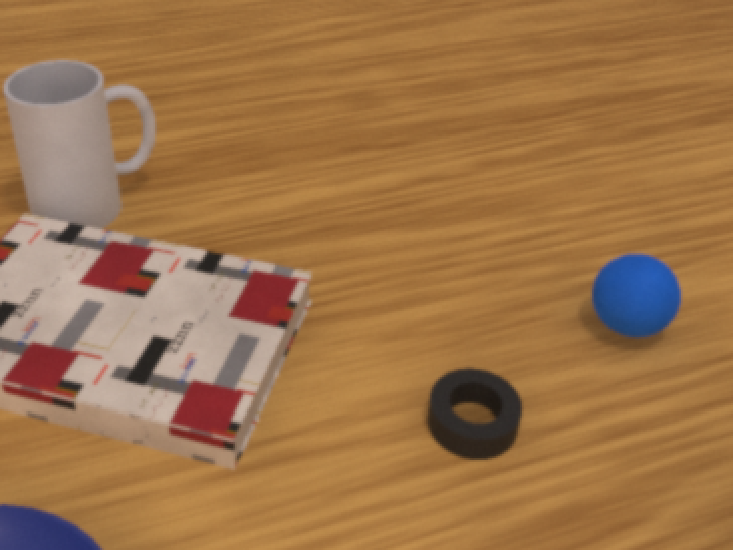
The book @ (113, 336) is at a depth of 57 centimetres.
distance from the book @ (113, 336) to the mug @ (71, 141) is roughly 16 centimetres
The camera sees the mug @ (71, 141) at a depth of 63 centimetres.
The camera is separated from point (7, 59) by 90 centimetres.
Measured from the camera, point (211, 123) is 82 centimetres away.
From the camera's viewpoint, the closer of point (276, 360) and point (33, 211) is point (276, 360).
